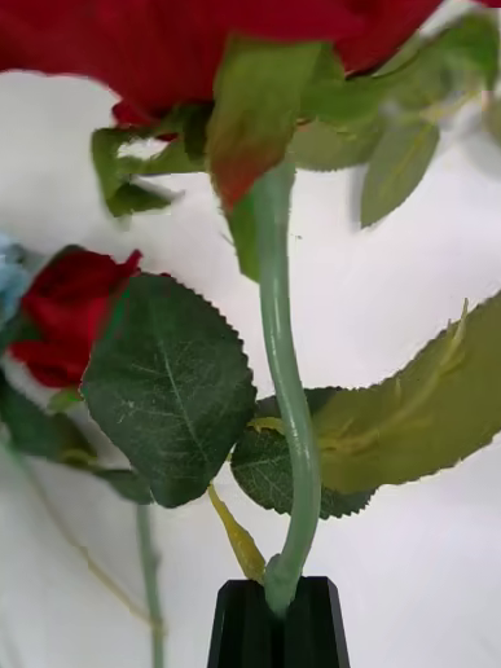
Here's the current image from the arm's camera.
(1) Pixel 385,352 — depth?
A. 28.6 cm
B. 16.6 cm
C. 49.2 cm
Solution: A
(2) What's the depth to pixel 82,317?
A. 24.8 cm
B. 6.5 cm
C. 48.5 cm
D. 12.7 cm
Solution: A
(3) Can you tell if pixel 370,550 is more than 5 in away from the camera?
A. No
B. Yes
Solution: B
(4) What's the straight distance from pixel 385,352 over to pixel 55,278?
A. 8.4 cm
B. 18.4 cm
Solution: B
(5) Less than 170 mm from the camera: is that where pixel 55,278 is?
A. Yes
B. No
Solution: B
